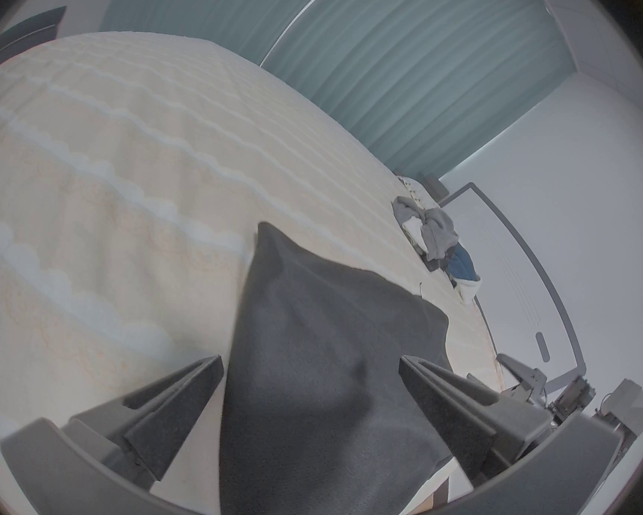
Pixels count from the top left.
Q: Depth check: which is nearer the camera, the surface at column 465, row 194 or the surface at column 182, row 239?
A: The surface at column 182, row 239.
Q: Depth check: which is nearer the camera, the surface at column 255, row 309 or the surface at column 421, row 103?
A: The surface at column 255, row 309.
Q: Depth check: which is nearer the camera, the surface at column 233, row 161 or the surface at column 467, row 170?
A: The surface at column 233, row 161.
Q: Using depth, how far is the surface at column 472, row 166 from the surface at column 465, row 194 (centimeters)?
A: 35.2 cm.
Q: I need the actual distance from the surface at column 467, row 170 to the surface at column 182, row 239, not the on-screen one. Measure in centimeters.
A: 199.0 cm.
